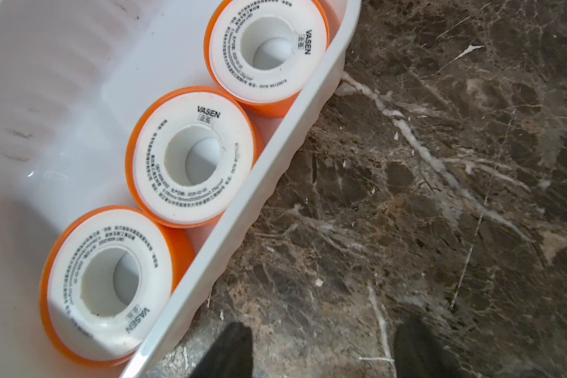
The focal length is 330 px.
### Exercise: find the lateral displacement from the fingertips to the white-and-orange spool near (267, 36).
My estimate is 0.03 meters left.

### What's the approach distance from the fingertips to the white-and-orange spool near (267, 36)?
The white-and-orange spool near (267, 36) is 0.14 meters ahead.

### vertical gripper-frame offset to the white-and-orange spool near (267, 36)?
Nudge it 0.06 meters up.

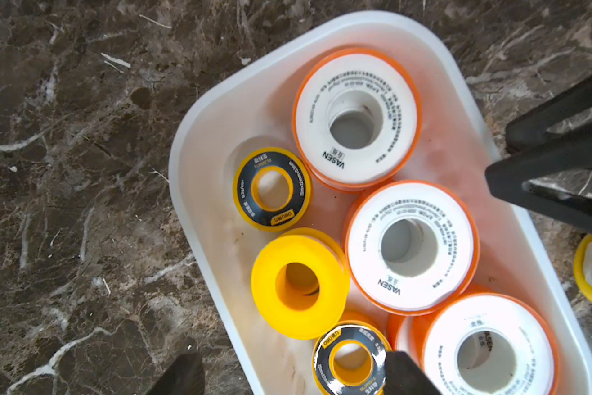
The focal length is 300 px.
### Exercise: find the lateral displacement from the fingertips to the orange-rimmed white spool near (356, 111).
My estimate is 0.04 meters right.

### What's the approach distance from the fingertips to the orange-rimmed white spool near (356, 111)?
The orange-rimmed white spool near (356, 111) is 0.13 meters ahead.

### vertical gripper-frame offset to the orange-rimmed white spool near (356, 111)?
Nudge it 0.05 meters up.

